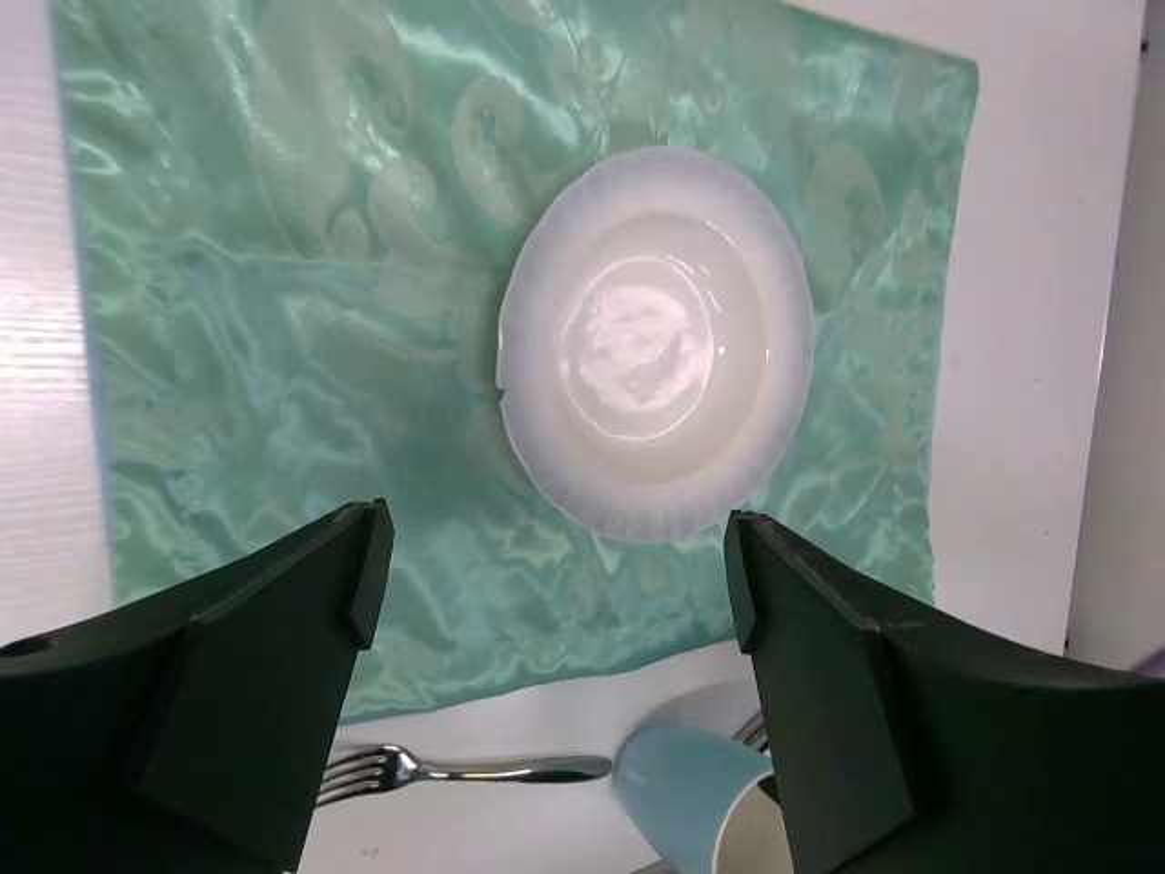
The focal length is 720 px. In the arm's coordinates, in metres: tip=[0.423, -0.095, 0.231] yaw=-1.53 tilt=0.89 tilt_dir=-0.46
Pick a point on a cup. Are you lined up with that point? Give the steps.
Cup: at (688, 791)
Spot straight below the gripper: (338, 426)
Gap right in the picture ~ 0.172 m
Gap up in the picture ~ -0.208 m
Picture right, in the arm's axes = (cos(yaw), sin(yaw)) = (cos(-1.53), sin(-1.53)) = (0.041, -0.999)
Picture up, in the arm's axes = (-sin(yaw), cos(yaw)) = (0.999, 0.041)
Move = gap right * picture right + gap up * picture up = 0.172 * (0.041, -0.999) + (-0.208) * (0.999, 0.041) = (-0.201, -0.180) m
New position = tip + move = (0.423, -0.095) + (-0.201, -0.180) = (0.222, -0.275) m
Length of the move = sqrt((-0.201)**2 + (-0.180)**2) = 0.270 m
Lined up (within 0.02 m)? 0.270 >= 0.02, so no
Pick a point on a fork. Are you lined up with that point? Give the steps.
Fork: at (383, 769)
Spot straight below the gripper: (338, 426)
Gap right in the picture ~ 0.019 m
Gap up in the picture ~ -0.183 m
Picture right, in the arm's axes = (cos(yaw), sin(yaw)) = (cos(-1.53), sin(-1.53)) = (0.041, -0.999)
Picture up, in the arm's axes = (-sin(yaw), cos(yaw)) = (0.999, 0.041)
Move = gap right * picture right + gap up * picture up = 0.019 * (0.041, -0.999) + (-0.183) * (0.999, 0.041) = (-0.182, -0.026) m
New position = tip + move = (0.423, -0.095) + (-0.182, -0.026) = (0.241, -0.121) m
Length of the move = sqrt((-0.182)**2 + (-0.026)**2) = 0.184 m
Lined up (within 0.02 m)? 0.184 >= 0.02, so no
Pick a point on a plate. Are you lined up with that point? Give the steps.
Plate: at (658, 323)
Spot straight below the gripper: (338, 426)
Gap right in the picture ~ 0.172 m
Gap up in the picture ~ 0.051 m
Picture right, in the arm's axes = (cos(yaw), sin(yaw)) = (cos(-1.53), sin(-1.53)) = (0.041, -0.999)
Picture up, in the arm's axes = (-sin(yaw), cos(yaw)) = (0.999, 0.041)
Move = gap right * picture right + gap up * picture up = 0.172 * (0.041, -0.999) + 0.051 * (0.999, 0.041) = (0.058, -0.170) m
New position = tip + move = (0.423, -0.095) + (0.058, -0.170) = (0.481, -0.265) m
Length of the move = sqrt(0.058**2 + (-0.170)**2) = 0.180 m
Lined up (within 0.02 m)? 0.180 >= 0.02, so no
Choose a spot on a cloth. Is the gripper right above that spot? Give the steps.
Cloth: at (317, 181)
Spot straight below the gripper: (338, 426)
Gap right in the picture ~ -0.007 m
Gap up in the picture ~ 0.108 m
Picture right, in the arm's axes = (cos(yaw), sin(yaw)) = (cos(-1.53), sin(-1.53)) = (0.041, -0.999)
Picture up, in the arm's axes = (-sin(yaw), cos(yaw)) = (0.999, 0.041)
Move = gap right * picture right + gap up * picture up = -0.007 * (0.041, -0.999) + 0.108 * (0.999, 0.041) = (0.108, 0.011) m
New position = tip + move = (0.423, -0.095) + (0.108, 0.011) = (0.531, -0.084) m
Length of the move = sqrt(0.108**2 + 0.011**2) = 0.109 m
Lined up (within 0.02 m)? 0.109 >= 0.02, so no
